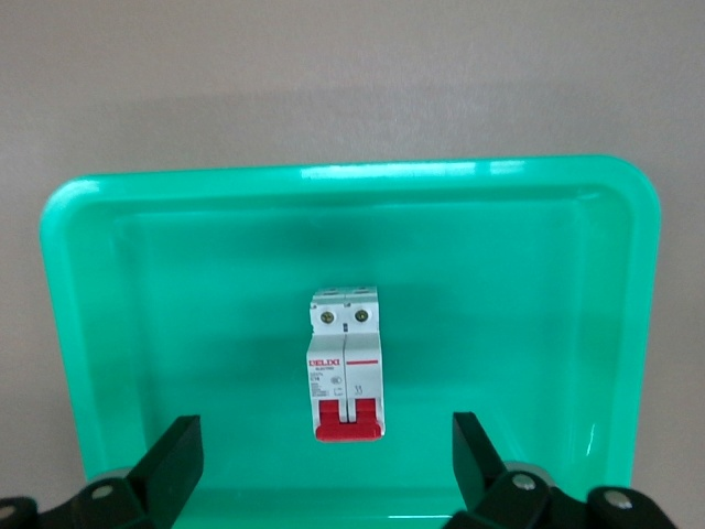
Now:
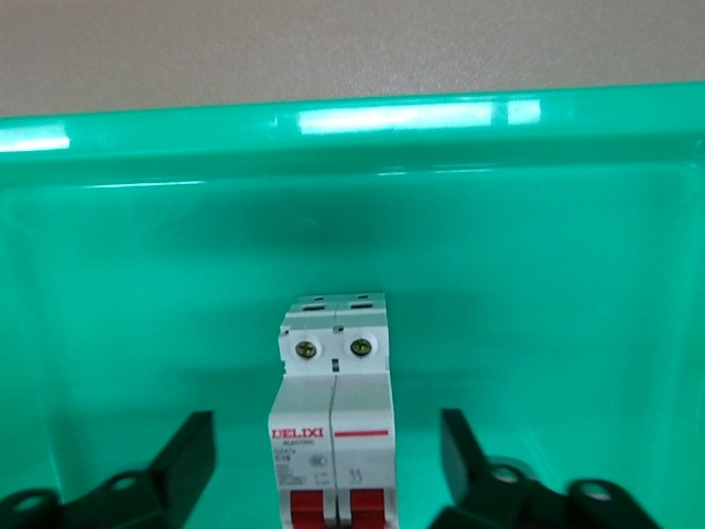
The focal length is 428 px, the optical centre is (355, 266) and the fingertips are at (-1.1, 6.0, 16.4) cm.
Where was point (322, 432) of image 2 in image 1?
[339, 362]
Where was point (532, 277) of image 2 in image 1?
[476, 275]
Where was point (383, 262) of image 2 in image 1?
[376, 265]
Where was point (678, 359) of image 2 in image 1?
[576, 331]
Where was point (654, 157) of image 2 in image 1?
[551, 197]
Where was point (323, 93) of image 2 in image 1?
[338, 156]
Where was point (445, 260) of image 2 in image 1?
[417, 263]
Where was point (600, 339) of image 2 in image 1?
[524, 317]
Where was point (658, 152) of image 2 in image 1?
[552, 195]
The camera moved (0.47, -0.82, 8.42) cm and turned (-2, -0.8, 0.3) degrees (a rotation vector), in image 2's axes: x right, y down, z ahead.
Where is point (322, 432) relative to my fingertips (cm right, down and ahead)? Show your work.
Same point in image 1: (339, 362)
Lens distortion: small
With the camera's turn undone = (339, 362) rotated by (2, 0.8, -0.3) degrees = (346, 346)
Disparity in y = 346 − 432 = -86 px
Pixels from centre = 346 − 266 = 80 px
Depth = (focal length × move down − pixels from centre × move ahead) / disparity = (428 × (-0.82) − 80 × 8.42) / (-86) = (-350.96 − 673.6) / (-86) = -1024.56 / (-86) = 11.9 cm
Right of the camera = (x − centre x) × depth / focal length = (322 − 355) × 11.9 / 428 = -0.9 cm
Down from the camera = (y − centre y) × depth / focal length = (432 − 266) × 11.9 / 428 = 4.6 cm
Offset = (right, down, depth) − fingertips = (-0.9, 4.6, 11.9) − (-1.1, 6.0, 16.4) = (0.2, -1.4, -4.5) cm
Between the fingers? no
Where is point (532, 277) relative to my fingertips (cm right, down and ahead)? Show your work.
Same point in image 1: (476, 275)
Lens distortion: small
With the camera's turn undone = (476, 275) rotated by (2, 0.8, -0.3) degrees = (482, 259)
Disparity in x = 482 − 532 = -50 px
Pixels from centre = 482 − 355 = 127 px
Depth = (focal length × move right − pixels from centre × move ahead) / disparity = (428 × 0.47 − 127 × 8.42) / (-50) = (201.16 − 1069.34) / (-50) = -868.18 / (-50) = 17.4 cm
Right of the camera = (x − centre x) × depth / focal length = (532 − 355) × 17.4 / 428 = 7.2 cm
Down from the camera = (y − centre y) × depth / focal length = (277 − 266) × 17.4 / 428 = 0.4 cm
Offset = (right, down, depth) − fingertips = (7.2, 0.4, 17.4) − (-1.1, 6.0, 16.4) = (8.3, -5.6, 1.0) cm
Between the fingers? no
